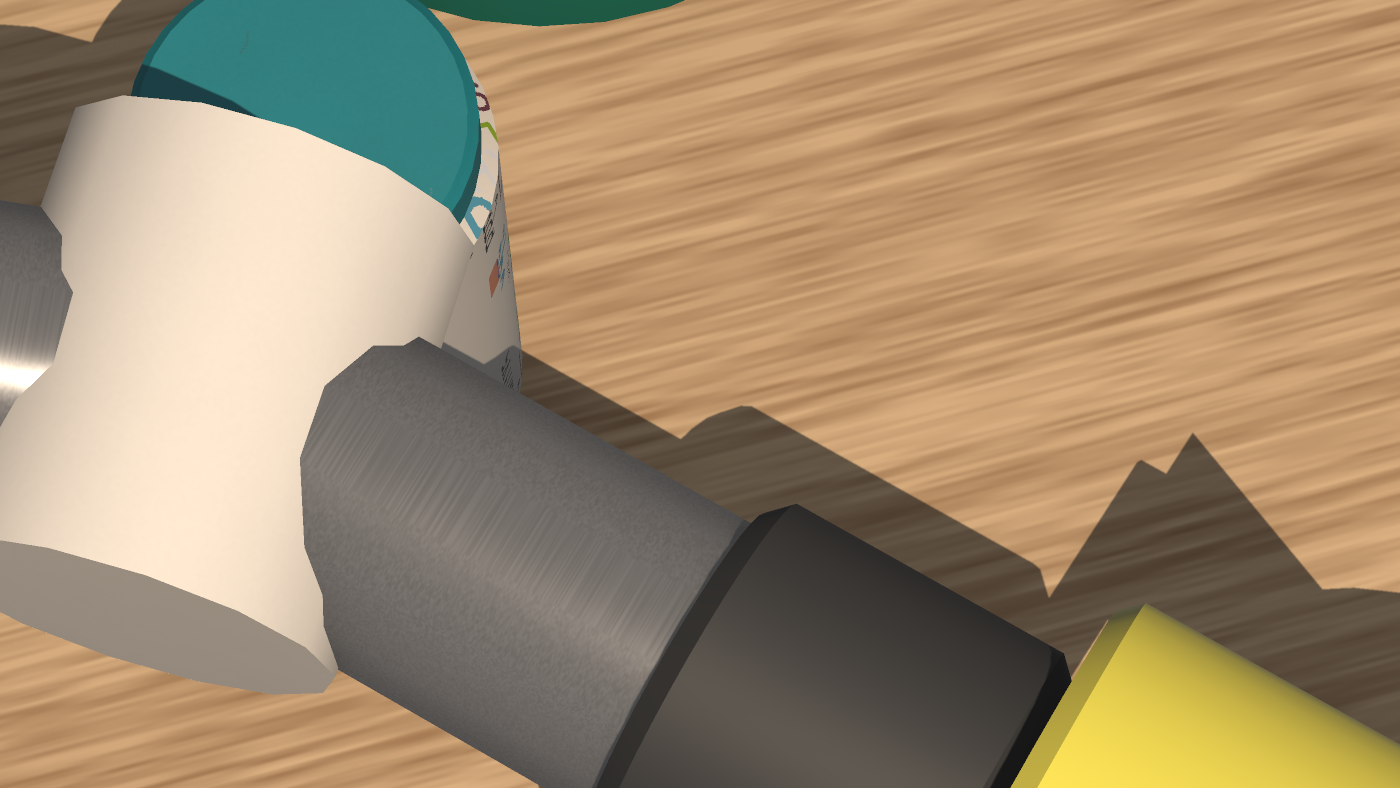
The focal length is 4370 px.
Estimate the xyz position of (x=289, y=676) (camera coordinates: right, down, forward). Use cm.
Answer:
(-5.2, 3.6, 55.2)

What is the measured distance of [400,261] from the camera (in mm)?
544

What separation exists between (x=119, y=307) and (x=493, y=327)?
32.2 centimetres

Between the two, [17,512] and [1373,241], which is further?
[1373,241]

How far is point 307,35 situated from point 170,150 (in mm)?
254

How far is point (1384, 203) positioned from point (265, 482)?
46.2 centimetres

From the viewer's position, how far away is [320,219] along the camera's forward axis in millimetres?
537

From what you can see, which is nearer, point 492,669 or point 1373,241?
point 492,669

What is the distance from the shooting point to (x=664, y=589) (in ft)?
1.732

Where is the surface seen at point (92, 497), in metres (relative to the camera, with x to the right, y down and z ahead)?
(-0.073, 0.012, 0.523)

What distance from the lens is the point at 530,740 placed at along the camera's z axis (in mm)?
533

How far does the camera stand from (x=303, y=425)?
532mm

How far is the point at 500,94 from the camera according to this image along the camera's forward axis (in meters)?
0.948

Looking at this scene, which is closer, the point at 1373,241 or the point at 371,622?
the point at 371,622

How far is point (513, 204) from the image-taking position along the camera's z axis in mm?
941

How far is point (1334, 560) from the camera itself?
91.8cm

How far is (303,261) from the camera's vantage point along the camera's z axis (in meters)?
0.535

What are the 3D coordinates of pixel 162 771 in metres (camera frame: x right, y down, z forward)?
(-0.111, 0.078, 0.903)

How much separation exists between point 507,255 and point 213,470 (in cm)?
32.4

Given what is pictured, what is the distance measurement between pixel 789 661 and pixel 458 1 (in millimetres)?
444

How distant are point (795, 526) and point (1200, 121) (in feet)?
1.411
